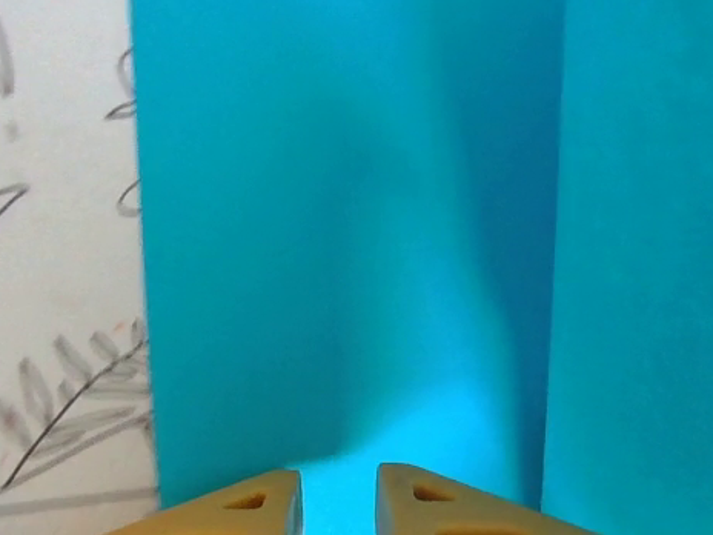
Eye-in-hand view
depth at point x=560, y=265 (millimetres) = 96
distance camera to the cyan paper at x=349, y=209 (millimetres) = 82
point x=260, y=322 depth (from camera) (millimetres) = 83
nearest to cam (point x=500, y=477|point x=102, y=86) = point x=102, y=86
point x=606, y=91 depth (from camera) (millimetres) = 84
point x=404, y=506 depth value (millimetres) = 76
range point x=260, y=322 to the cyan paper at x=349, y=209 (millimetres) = 20
